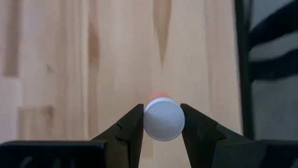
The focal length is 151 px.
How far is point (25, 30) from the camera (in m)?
0.200
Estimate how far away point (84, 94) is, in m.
0.205
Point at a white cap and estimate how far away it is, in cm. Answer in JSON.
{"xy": [162, 118], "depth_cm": 9.3}
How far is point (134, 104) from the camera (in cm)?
21.4
